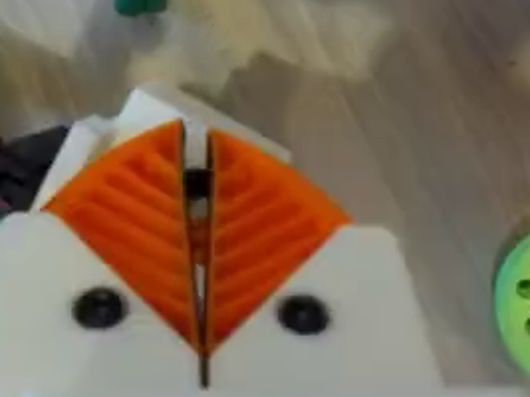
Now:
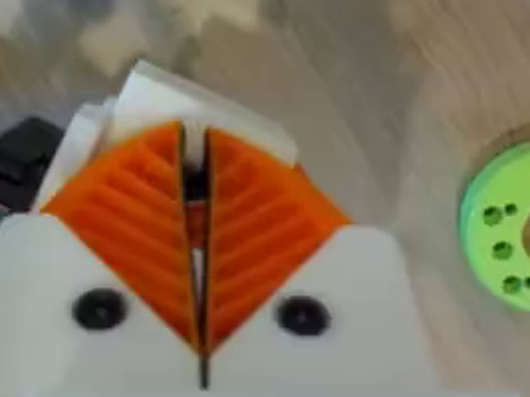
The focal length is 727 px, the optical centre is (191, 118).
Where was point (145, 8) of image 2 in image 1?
[197, 47]
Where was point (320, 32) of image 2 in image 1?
[365, 86]
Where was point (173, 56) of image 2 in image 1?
[219, 93]
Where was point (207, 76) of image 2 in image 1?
[248, 114]
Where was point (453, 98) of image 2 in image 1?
[496, 164]
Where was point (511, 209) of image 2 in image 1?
out of view
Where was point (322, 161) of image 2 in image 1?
[357, 214]
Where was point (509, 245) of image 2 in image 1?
out of view
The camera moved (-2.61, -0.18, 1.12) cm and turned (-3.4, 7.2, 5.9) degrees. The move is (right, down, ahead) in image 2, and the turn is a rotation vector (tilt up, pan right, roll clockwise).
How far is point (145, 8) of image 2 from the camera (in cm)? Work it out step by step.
Match in image 1: (197, 47)
Lens distortion: small
Without the rotation = (197, 47) rotated by (3.4, -7.2, -5.9) degrees = (95, 7)
Shift in x = 95 - 145 = -50 px
Pixels from centre = 95 - 191 = -96 px
Depth = (focal length × move right - pixels from centre × move ahead) / shift = (727 × (-2.61) - (-96) × 1.12) / (-50) = (-1897.47 - (-107.52)) / (-50) = -1789.95 / (-50) = 35.8 cm
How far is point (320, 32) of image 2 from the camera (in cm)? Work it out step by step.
Match in image 1: (365, 86)
Lens distortion: small
Without the rotation = (365, 86) rotated by (3.4, -7.2, -5.9) degrees = (265, 31)
Shift in x = 265 - 320 = -55 px
Pixels from centre = 265 - 191 = 74 px
Depth = (focal length × move right - pixels from centre × move ahead) / shift = (727 × (-2.61) - 74 × 1.12) / (-55) = (-1897.47 - 82.88) / (-55) = -1980.35 / (-55) = 36.0 cm
